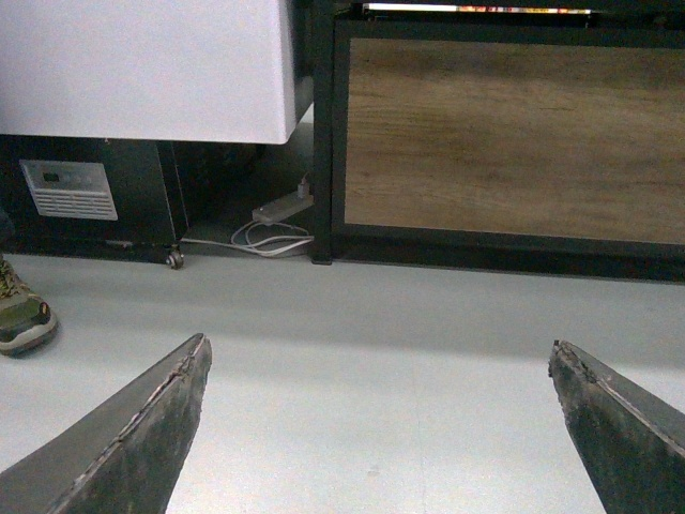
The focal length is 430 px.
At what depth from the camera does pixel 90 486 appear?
0.06m

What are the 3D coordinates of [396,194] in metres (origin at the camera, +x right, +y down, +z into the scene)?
(0.122, -0.151, 0.958)

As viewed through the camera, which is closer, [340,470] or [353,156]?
[340,470]

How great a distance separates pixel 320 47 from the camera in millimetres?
810

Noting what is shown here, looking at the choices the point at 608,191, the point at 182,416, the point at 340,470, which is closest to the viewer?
the point at 182,416

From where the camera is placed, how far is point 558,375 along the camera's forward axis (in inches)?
3.81

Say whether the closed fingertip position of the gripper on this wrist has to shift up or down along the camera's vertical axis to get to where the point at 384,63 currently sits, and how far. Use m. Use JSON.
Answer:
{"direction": "up", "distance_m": 0.403}

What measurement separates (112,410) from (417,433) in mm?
695

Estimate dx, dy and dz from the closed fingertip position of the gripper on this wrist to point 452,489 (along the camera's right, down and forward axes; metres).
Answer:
(0.152, 0.312, 0.517)

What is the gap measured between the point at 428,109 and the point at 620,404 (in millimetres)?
855

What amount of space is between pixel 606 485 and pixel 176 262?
1056 millimetres

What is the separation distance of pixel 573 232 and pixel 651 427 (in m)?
1.02

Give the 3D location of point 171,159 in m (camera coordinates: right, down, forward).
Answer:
(-0.395, -0.238, 0.985)

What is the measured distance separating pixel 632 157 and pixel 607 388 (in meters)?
0.99

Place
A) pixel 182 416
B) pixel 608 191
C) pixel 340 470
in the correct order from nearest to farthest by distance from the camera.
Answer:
pixel 182 416
pixel 340 470
pixel 608 191

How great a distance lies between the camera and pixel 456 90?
831 millimetres

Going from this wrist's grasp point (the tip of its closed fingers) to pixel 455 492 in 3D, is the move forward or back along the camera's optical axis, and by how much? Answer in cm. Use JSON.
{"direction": "forward", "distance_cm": 51.4}

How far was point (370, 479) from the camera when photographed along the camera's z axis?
63.3cm

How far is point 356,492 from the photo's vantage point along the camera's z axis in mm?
618

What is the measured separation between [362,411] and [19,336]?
25.99 inches

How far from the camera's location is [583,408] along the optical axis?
87 mm

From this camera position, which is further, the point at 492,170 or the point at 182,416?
the point at 492,170

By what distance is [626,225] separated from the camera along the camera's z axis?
94.6 centimetres

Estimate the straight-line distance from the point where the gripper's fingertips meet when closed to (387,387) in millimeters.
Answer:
706

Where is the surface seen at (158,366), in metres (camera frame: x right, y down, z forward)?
(-0.036, 0.021, 0.084)

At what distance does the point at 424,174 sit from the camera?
3.039ft
